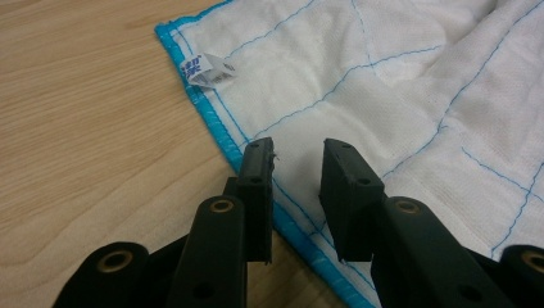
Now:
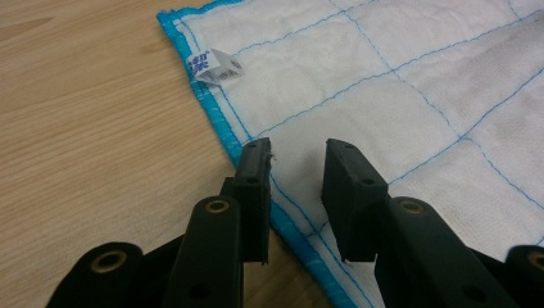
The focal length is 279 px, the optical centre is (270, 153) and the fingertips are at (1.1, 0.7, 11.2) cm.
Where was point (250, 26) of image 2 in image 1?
[239, 23]
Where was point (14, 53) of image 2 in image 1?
[5, 26]
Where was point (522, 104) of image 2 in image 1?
[487, 84]
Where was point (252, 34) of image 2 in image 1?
[240, 30]
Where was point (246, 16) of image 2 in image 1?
[236, 14]
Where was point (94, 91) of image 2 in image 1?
[80, 59]
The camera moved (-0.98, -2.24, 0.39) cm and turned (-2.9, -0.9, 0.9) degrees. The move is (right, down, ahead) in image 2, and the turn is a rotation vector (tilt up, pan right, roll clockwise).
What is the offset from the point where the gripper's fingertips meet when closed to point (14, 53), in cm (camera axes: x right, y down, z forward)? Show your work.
Same point in image 1: (5, 26)
Lens distortion: small
Without the rotation = (5, 26) rotated by (2.9, 0.9, -0.9) degrees = (5, 15)
Parallax in y = 15 − 53 = -38 px
Pixels from centre = 15 − 153 = -138 px
Depth = (focal length × move down − pixels from centre × move ahead) ÷ parallax = (279 × (-2.24) − (-138) × 0.39) ÷ (-38) = (-624.96 − (-53.82)) ÷ (-38) = -571.14 ÷ (-38) = 15.0 cm
Right of the camera ≈ -13.9 cm
Down from the camera ≈ -5.5 cm
From the fingertips = (right, down, depth) − fingertips = (-13.9, -5.5, 15.0) − (1.1, 0.7, 11.2) = (-15.0, -6.2, 3.8) cm
Between the fingers? no
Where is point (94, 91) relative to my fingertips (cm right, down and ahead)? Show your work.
Same point in image 1: (80, 59)
Lens distortion: small
Without the rotation = (80, 59) rotated by (2.9, 0.9, -0.9) degrees = (81, 47)
Parallax in y = 47 − 91 = -44 px
Pixels from centre = 47 − 153 = -106 px
Depth = (focal length × move down − pixels from centre × move ahead) ÷ parallax = (279 × (-2.24) − (-106) × 0.39) ÷ (-44) = (-624.96 − (-41.34)) ÷ (-44) = -583.62 ÷ (-44) = 13.3 cm
Right of the camera = (x − centre x) × depth ÷ focal length = (94 − 270) × 13.3 ÷ 279 = -8.4 cm
Down from the camera = (y − centre y) × depth ÷ focal length = (91 − 153) × 13.3 ÷ 279 = -3.0 cm
From the fingertips = (right, down, depth) − fingertips = (-8.4, -3.0, 13.3) − (1.1, 0.7, 11.2) = (-9.5, -3.7, 2.1) cm
Between the fingers? no
